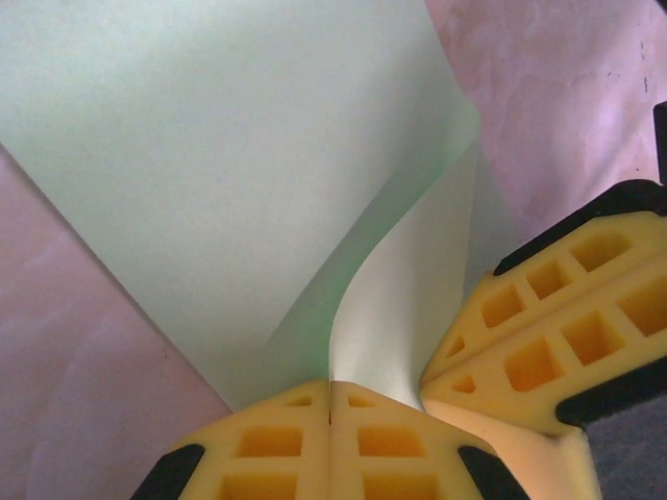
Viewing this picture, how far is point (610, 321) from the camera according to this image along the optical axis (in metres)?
0.073

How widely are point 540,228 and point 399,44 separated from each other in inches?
3.16

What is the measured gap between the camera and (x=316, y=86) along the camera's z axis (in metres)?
0.090

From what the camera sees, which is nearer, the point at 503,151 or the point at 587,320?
the point at 587,320

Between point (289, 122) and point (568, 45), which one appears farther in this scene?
point (568, 45)

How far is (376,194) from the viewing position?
10.1cm

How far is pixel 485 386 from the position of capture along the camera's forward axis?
0.277 ft

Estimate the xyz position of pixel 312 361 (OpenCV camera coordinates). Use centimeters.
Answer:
(-0.3, 2.5, 9.4)

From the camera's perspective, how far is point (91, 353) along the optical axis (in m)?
0.070

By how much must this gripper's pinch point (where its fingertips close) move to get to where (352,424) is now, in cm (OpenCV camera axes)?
(0.4, -0.4, -2.3)

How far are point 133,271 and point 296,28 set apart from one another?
2.36 inches

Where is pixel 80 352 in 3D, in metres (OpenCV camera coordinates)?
(-0.042, 0.017, 0.069)

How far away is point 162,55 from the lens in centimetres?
7.3

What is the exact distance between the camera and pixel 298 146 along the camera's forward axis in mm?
89

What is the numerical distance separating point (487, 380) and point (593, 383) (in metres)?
0.021

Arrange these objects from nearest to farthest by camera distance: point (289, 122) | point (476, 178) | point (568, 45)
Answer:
point (289, 122) < point (476, 178) < point (568, 45)

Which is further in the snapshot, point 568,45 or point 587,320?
point 568,45

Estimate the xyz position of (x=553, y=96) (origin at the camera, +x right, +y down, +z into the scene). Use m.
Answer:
(0.078, -0.054, 0.140)

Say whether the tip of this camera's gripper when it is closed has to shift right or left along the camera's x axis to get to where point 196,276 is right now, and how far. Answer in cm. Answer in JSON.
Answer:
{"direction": "left", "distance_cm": 2.6}

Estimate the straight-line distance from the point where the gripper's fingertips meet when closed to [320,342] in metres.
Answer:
0.014

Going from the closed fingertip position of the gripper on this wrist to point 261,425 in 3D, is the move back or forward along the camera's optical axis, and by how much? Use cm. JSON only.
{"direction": "back", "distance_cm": 2.2}

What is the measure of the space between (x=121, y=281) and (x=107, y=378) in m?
0.017

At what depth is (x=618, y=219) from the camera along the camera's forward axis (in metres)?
0.087

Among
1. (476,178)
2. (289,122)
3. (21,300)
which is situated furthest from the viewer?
(476,178)

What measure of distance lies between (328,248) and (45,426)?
0.062 meters

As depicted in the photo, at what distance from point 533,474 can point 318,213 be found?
6.8 centimetres

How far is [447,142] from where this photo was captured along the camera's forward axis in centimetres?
11.3
